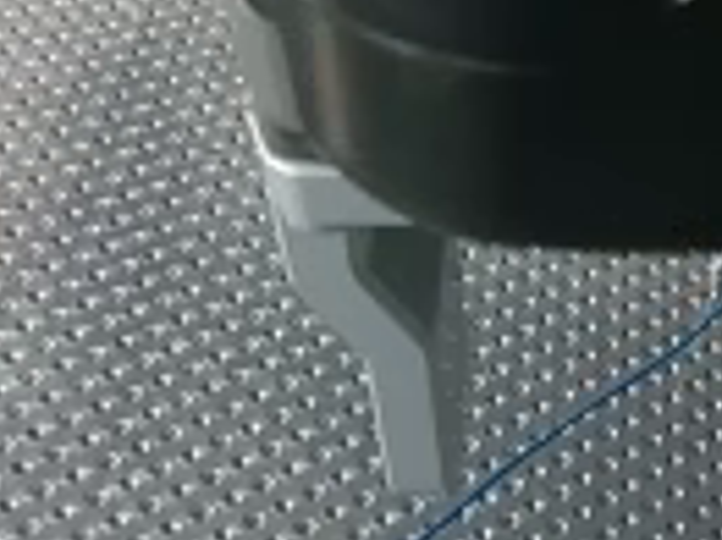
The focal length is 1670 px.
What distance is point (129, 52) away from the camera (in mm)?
907

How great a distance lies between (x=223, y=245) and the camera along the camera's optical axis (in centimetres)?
79.4

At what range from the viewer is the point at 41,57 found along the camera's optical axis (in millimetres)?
894

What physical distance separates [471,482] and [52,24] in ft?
1.22

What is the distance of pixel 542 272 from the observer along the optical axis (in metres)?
0.80

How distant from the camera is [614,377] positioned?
0.75 m

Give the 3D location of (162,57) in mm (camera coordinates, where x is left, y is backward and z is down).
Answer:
(101, -908, -109)

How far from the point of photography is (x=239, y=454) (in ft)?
2.26

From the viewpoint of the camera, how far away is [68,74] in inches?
34.86

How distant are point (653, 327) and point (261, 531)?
22.6 cm

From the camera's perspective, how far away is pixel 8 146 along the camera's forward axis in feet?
2.73

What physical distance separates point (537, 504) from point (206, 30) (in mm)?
369

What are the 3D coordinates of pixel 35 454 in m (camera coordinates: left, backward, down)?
(0.125, -0.679, 0.073)

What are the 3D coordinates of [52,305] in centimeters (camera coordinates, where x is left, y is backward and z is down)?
(13.0, -74.9, 1.6)

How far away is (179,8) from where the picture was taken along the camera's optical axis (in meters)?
0.95
